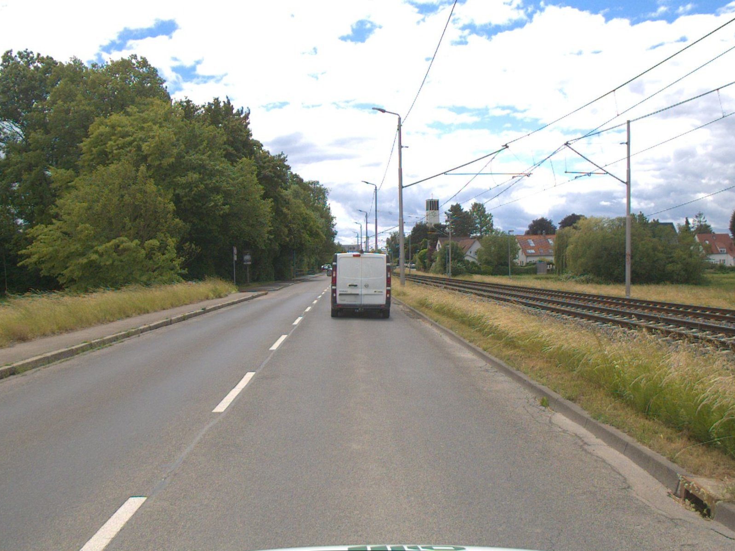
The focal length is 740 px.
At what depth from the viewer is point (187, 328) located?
765 inches

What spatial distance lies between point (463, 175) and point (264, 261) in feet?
126

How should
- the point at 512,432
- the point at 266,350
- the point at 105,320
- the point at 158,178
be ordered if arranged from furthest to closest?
the point at 158,178, the point at 105,320, the point at 266,350, the point at 512,432

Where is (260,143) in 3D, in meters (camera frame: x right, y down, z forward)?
(-9.42, -11.04, 64.93)

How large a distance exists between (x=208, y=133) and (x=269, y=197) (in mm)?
10843

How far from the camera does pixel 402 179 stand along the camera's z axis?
3724cm

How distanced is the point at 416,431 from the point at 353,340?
8558 mm

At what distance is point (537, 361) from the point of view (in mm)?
10731

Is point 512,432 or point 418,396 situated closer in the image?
point 512,432

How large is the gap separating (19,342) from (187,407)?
8.83 metres

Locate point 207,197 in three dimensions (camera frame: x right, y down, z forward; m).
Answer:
(-11.07, -5.13, 51.30)

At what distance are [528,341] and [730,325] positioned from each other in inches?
390

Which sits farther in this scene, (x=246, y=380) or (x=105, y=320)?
(x=105, y=320)

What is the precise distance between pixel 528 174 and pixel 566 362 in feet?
93.0

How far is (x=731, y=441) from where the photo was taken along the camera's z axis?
5791 mm

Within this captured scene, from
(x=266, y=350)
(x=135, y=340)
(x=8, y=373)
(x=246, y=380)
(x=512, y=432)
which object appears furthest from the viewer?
(x=135, y=340)

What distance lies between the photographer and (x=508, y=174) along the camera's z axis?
122ft

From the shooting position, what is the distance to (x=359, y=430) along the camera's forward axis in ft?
23.3

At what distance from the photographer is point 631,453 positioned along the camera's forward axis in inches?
251

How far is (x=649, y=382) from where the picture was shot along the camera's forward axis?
715 cm

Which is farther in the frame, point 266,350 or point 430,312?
point 430,312

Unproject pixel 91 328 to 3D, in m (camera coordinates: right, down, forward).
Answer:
(-7.09, 1.30, 19.08)

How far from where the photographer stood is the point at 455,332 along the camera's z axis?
1673cm
